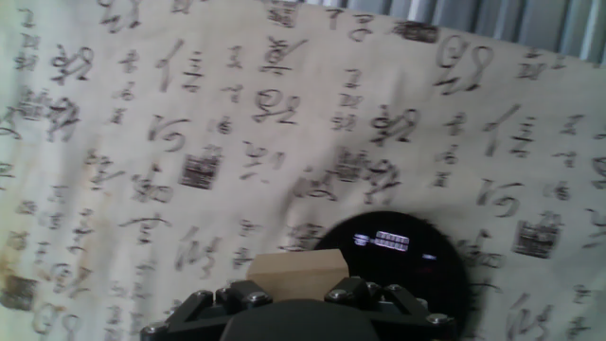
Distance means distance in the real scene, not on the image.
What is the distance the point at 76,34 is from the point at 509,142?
0.41m

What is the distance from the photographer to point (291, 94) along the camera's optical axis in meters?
0.39

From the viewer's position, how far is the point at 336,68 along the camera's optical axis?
1.240ft

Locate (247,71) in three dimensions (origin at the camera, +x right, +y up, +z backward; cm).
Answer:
(-5.3, 8.6, -38.9)

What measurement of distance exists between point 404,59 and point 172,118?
0.21 meters

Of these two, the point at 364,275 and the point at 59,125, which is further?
the point at 59,125

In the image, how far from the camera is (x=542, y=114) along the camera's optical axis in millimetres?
374

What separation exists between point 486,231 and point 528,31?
0.605 ft

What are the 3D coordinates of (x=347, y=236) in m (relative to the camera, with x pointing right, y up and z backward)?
(0.036, -0.060, -0.367)

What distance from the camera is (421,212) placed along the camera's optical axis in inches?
15.03

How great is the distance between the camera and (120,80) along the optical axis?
39.9cm

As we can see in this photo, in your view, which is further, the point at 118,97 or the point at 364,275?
the point at 118,97

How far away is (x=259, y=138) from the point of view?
1.272 feet

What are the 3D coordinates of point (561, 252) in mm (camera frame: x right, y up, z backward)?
(221, -74, -370)

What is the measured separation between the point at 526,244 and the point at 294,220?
8.03 inches

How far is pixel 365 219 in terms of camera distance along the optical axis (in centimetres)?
36.6

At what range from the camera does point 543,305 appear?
1.239 feet

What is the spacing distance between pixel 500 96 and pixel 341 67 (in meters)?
0.14

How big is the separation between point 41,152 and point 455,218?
385 mm

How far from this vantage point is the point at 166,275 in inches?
15.57
